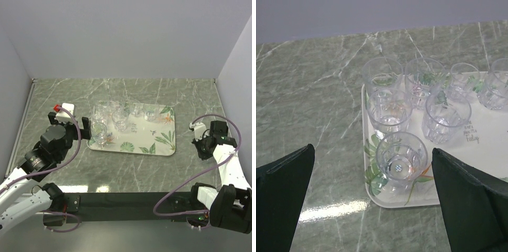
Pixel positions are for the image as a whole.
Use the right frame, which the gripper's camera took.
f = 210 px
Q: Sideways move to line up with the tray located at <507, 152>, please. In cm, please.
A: right: 27.2 cm
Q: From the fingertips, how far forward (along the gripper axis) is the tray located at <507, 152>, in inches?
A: approx. 6.1 in
